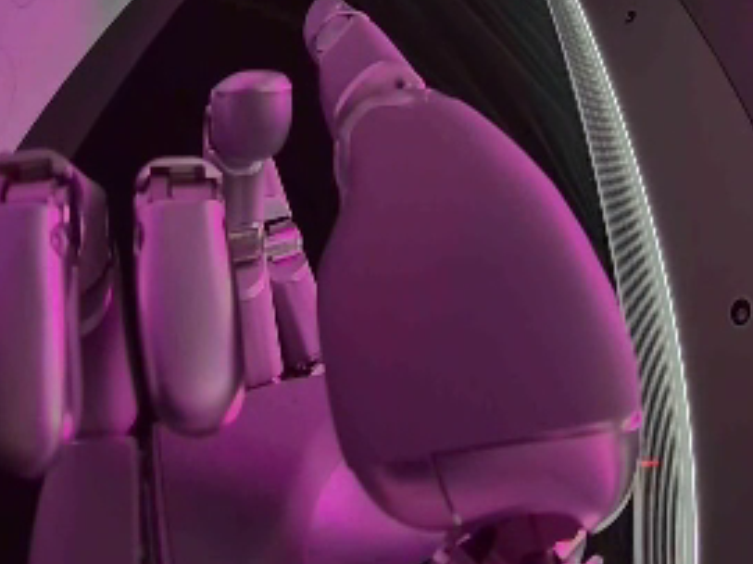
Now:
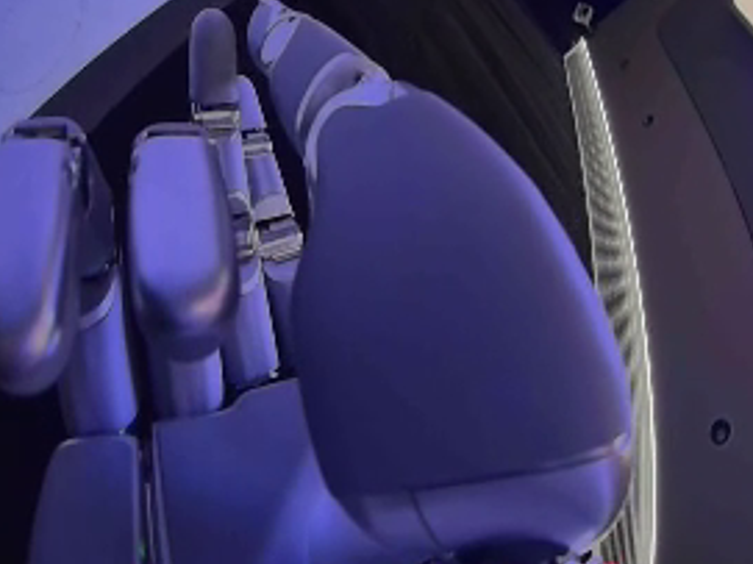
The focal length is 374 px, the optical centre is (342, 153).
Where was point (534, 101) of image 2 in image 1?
[513, 21]
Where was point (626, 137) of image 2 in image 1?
[610, 38]
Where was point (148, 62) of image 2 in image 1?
[103, 92]
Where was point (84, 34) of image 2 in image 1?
[22, 94]
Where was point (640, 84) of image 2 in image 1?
out of view
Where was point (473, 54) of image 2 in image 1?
out of view
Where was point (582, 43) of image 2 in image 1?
out of view
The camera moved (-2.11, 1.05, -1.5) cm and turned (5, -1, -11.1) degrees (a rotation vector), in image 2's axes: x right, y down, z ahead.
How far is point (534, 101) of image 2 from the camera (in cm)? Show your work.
Same point in image 1: (513, 21)
Lens distortion: too large to triangulate
Depth by eye ≈ 188.5 cm
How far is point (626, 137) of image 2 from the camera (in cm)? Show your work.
Same point in image 1: (610, 38)
Lens distortion: too large to triangulate
Depth by eye ≈ 190.7 cm
